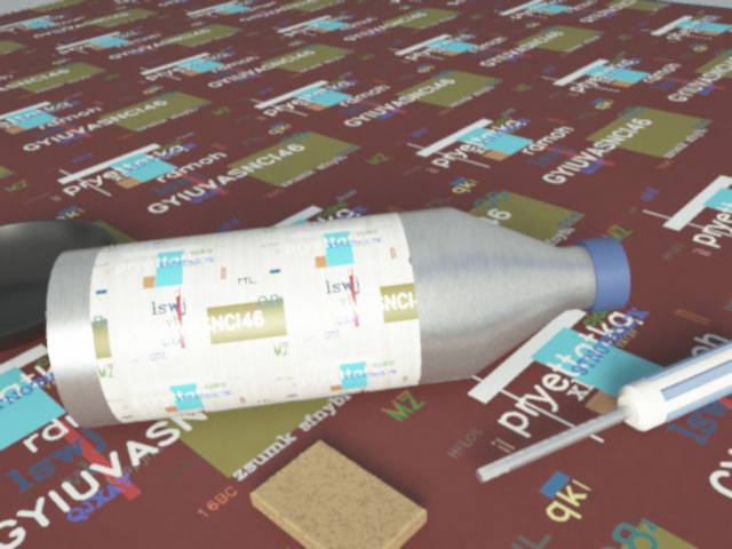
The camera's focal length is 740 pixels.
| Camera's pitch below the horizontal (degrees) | 32 |
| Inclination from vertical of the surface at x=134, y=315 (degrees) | 45 |
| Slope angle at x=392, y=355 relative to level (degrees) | 89 |
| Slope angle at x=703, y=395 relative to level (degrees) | 68 |
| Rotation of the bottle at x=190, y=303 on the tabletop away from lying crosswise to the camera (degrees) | 7 |
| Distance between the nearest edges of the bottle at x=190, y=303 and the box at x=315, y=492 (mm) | 17 |
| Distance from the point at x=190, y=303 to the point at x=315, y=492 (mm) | 78 |
